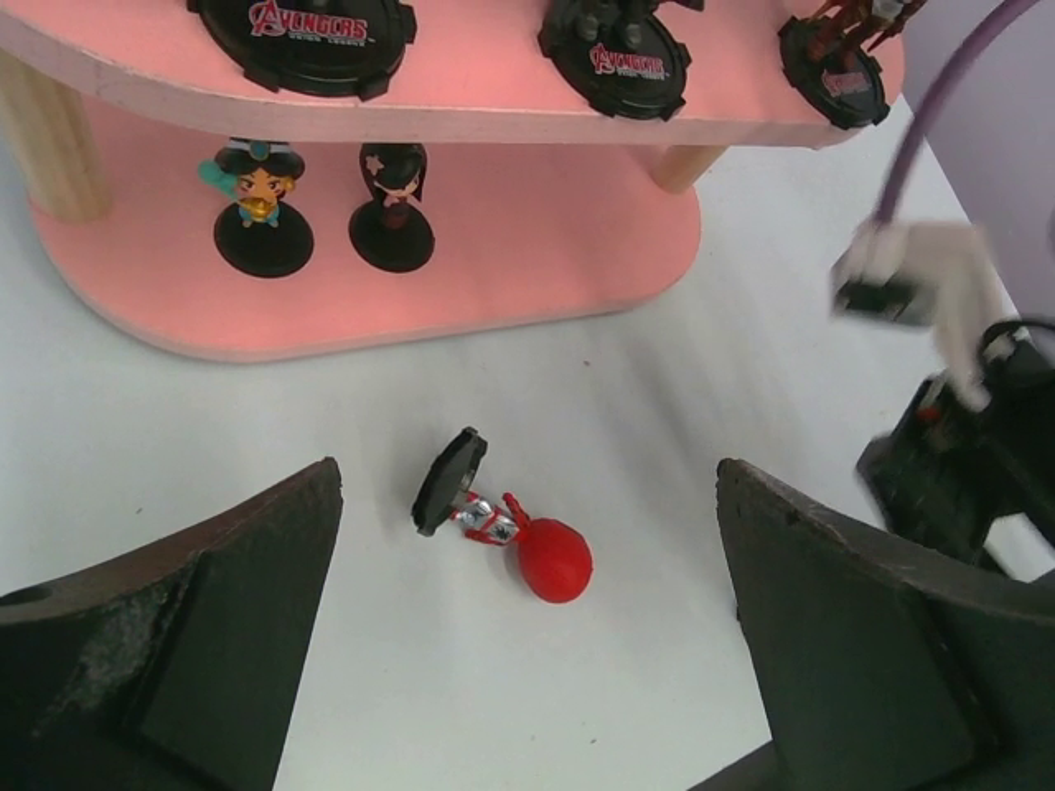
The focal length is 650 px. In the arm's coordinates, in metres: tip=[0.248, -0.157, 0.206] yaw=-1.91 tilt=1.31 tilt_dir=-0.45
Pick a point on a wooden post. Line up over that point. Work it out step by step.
Wooden post: pixel (42, 111)
Going straight down, the gripper lands at: (374, 584)
Offset right in the image ≈ -0.152 m
Offset up in the image ≈ 0.148 m
Image right, in the arm's axes = (cos(yaw), sin(yaw)) = (cos(-1.91), sin(-1.91)) = (-0.333, -0.943)
Image up, in the arm's axes = (-sin(yaw), cos(yaw)) = (0.943, -0.333)
Move = offset right × image right + offset up × image up = -0.152 × (-0.333, -0.943) + 0.148 × (0.943, -0.333) = (0.190, 0.094) m
Target = tip + move = (0.248, -0.157) + (0.190, 0.094) = (0.438, -0.063) m
Distance to move = √(0.190² + 0.094²) = 0.212 m
Lined up before the move (within 0.02 m)? 0.212 ≥ 0.02, so no
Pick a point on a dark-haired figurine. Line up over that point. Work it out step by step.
Dark-haired figurine: pixel (266, 239)
Going straight down, the gripper lands at: (374, 584)
Offset right in the image ≈ -0.076 m
Offset up in the image ≈ 0.160 m
Image right, in the arm's axes = (cos(yaw), sin(yaw)) = (cos(-1.91), sin(-1.91)) = (-0.333, -0.943)
Image up, in the arm's axes = (-sin(yaw), cos(yaw)) = (0.943, -0.333)
Move = offset right × image right + offset up × image up = -0.076 × (-0.333, -0.943) + 0.160 × (0.943, -0.333) = (0.176, 0.018) m
Target = tip + move = (0.248, -0.157) + (0.176, 0.018) = (0.424, -0.139) m
Distance to move = √(0.176² + 0.018²) = 0.177 m
Lined up before the move (within 0.02 m)? 0.177 ≥ 0.02, so no
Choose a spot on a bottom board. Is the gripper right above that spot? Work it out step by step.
Bottom board: pixel (551, 231)
Going straight down, the gripper lands at: (374, 584)
Offset right in the image ≈ 0.084 m
Offset up in the image ≈ 0.213 m
Image right, in the arm's axes = (cos(yaw), sin(yaw)) = (cos(-1.91), sin(-1.91)) = (-0.333, -0.943)
Image up, in the arm's axes = (-sin(yaw), cos(yaw)) = (0.943, -0.333)
Move = offset right × image right + offset up × image up = 0.084 × (-0.333, -0.943) + 0.213 × (0.943, -0.333) = (0.173, -0.150) m
Target = tip + move = (0.248, -0.157) + (0.173, -0.150) = (0.421, -0.307) m
Distance to move = √(0.173² + (-0.150)²) = 0.229 m
Lined up (within 0.02 m)? 0.229 ≥ 0.02, so no
